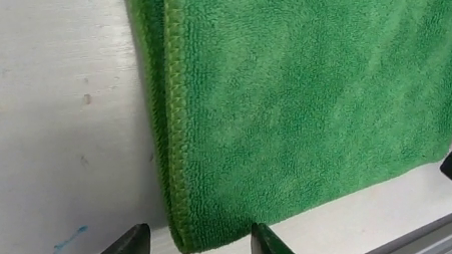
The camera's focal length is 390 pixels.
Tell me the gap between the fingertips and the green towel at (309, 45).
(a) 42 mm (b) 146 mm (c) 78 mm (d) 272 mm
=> (c)
